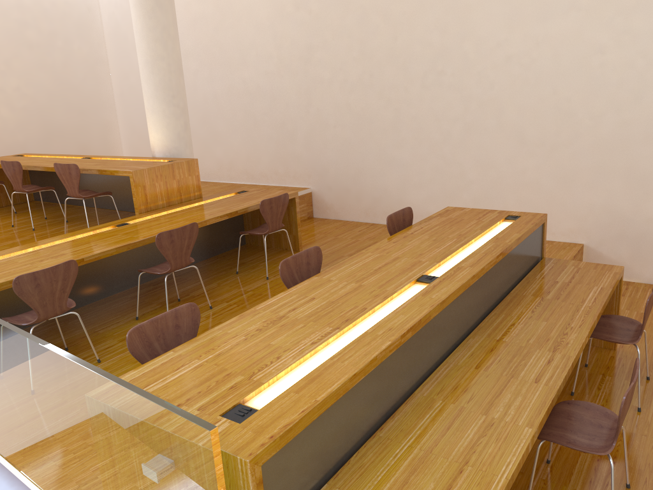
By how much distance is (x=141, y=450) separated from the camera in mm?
1719

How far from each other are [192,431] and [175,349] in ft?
2.77

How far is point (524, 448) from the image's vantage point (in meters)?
2.04

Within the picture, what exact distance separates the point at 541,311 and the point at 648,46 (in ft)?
9.36

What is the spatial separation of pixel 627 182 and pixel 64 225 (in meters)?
5.40

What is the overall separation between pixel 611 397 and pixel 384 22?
166 inches

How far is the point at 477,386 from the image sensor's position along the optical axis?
2467mm

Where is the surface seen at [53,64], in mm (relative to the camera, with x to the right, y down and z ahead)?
(-3805, -2515, 7894)

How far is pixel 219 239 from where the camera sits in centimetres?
573

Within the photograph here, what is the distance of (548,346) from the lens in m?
2.78

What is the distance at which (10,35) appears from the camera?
7385mm

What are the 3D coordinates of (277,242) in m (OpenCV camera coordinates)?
(-0.51, -0.03, 5.80)

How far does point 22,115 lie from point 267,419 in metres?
7.40

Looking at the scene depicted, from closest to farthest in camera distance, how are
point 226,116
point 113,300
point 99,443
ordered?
point 99,443 → point 113,300 → point 226,116

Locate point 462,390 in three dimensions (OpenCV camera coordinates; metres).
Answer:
(0.59, 0.63, 2.45)

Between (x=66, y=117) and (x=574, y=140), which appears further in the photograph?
(x=66, y=117)

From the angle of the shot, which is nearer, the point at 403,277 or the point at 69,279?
the point at 403,277

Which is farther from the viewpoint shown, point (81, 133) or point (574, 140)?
point (81, 133)

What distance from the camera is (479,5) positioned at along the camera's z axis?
5.31 meters

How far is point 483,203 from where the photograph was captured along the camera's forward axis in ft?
19.0

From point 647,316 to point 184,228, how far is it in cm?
298

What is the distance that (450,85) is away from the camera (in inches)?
223

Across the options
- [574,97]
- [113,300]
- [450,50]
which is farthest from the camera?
[450,50]
